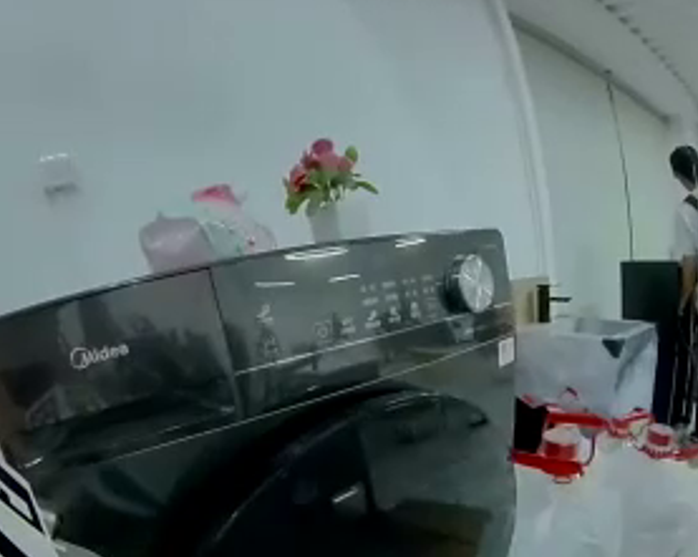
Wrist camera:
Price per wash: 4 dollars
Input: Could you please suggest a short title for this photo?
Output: Indoor Scene with Black Washing Machine
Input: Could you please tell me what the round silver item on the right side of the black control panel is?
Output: It is the control knob of the washing machine.
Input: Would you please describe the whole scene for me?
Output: A black Midea front-loading washing machine fills much of the view, with pink flowers in a white vase and some plastic-wrapped items behind its top edge. To the right there are a pale bin-like container, some red and white items, and a person standing at the edge of the view. The walls are plain and pale.
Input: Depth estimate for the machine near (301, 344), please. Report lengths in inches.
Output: ~13 inches
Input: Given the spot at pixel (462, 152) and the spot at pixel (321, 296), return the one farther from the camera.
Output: the spot at pixel (462, 152)
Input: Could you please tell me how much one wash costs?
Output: One wash costs 4 dollars.
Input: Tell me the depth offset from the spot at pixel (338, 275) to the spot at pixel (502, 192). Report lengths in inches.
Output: ~54 inches
